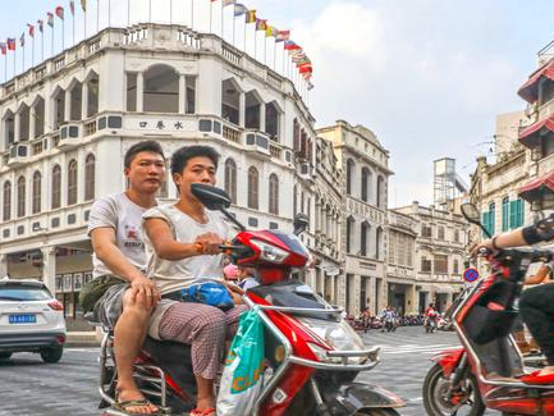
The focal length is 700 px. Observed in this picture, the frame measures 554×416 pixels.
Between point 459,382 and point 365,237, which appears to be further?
point 365,237

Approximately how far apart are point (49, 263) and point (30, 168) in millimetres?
4712

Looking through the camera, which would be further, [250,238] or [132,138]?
[132,138]

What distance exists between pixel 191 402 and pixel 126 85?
88.7ft

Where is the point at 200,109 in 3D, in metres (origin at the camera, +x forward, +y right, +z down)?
(28.91, -3.09, -3.99)

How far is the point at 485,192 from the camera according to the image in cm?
3435

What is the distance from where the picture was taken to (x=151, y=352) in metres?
3.78

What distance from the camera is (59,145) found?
3081 centimetres

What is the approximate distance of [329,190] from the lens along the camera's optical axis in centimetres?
4241

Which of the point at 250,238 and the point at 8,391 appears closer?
the point at 250,238

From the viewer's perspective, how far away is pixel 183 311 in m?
3.55

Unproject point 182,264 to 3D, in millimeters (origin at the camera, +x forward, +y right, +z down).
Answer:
(3827, -509, 305)

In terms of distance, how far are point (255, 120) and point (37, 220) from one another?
10907mm

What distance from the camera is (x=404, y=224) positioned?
58.4m

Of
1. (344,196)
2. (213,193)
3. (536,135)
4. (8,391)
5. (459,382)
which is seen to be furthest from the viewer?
(344,196)

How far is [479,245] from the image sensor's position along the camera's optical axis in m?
4.45

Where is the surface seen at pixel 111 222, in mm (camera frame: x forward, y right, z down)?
(4248, -977, 85)

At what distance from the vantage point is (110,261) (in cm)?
392

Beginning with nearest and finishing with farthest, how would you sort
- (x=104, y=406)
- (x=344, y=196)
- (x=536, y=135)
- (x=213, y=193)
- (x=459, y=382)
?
(x=213, y=193) < (x=104, y=406) < (x=459, y=382) < (x=536, y=135) < (x=344, y=196)

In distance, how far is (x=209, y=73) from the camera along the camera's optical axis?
1145 inches

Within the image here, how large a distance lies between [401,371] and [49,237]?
2519 cm

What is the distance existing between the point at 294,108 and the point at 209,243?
31692 mm

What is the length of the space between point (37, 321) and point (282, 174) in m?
21.3
